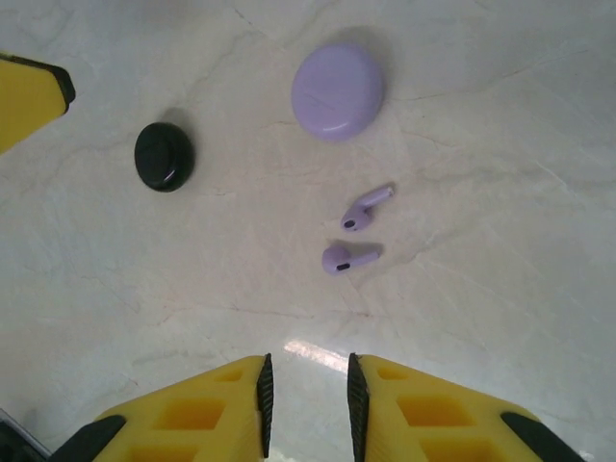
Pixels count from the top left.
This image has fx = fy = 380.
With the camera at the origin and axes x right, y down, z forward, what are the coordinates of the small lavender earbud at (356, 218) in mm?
(28, -7, 196)
